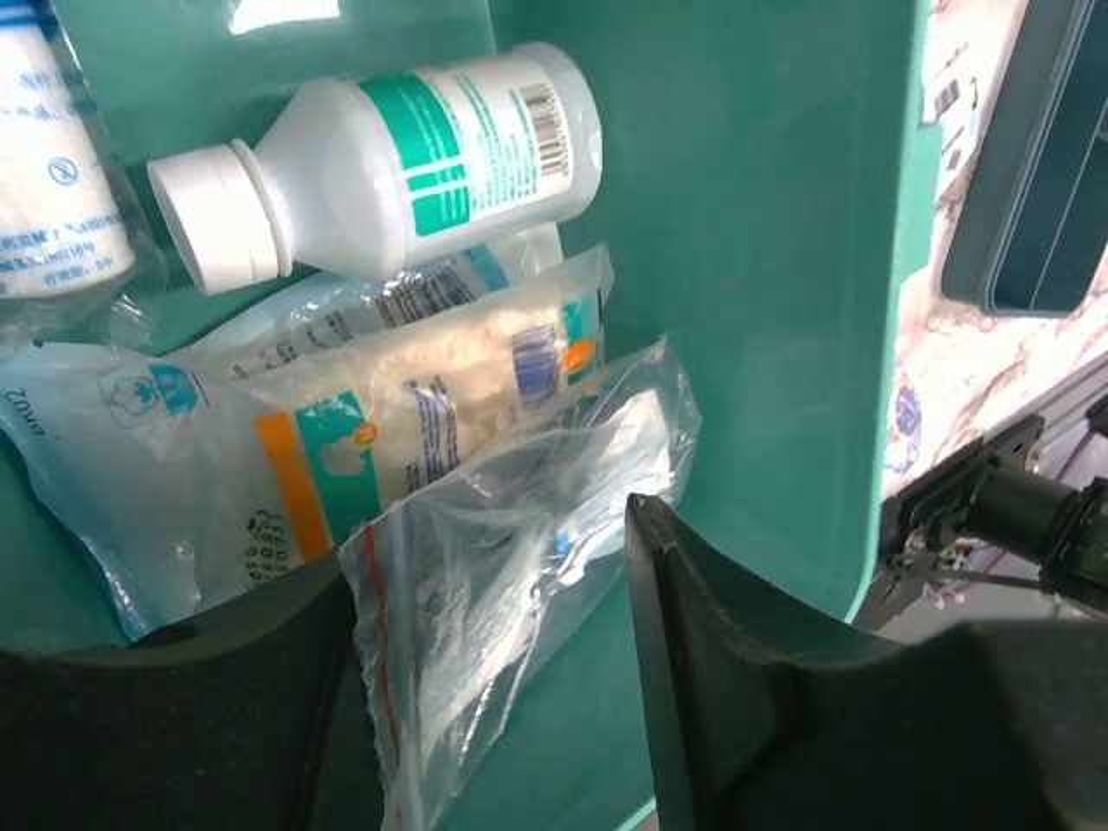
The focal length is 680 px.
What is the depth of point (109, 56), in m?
0.144
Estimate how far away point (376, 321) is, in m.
0.176
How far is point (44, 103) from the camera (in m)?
0.121
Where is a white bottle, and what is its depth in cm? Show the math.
Position in the image: (390, 173)
Edges: (173, 238), (593, 101)
Apparent size = √((593 − 173)² + (238 − 101)²) = 442 px
True size ≈ 10.0 cm
Distance from the camera = focal length × true size / apparent size = 680 × 10.0 / 442 = 15.4 cm
